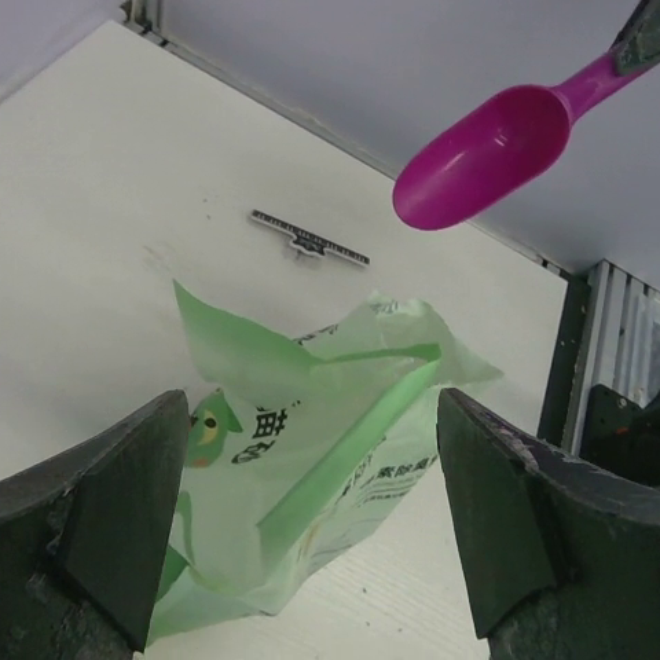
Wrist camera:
Operator: How far must the fingertips go to be at the magenta scoop at pixel (512, 138)? Use mm. No need to be exact.
Robot: The magenta scoop at pixel (512, 138) lies roughly 277 millimetres from the fingertips.
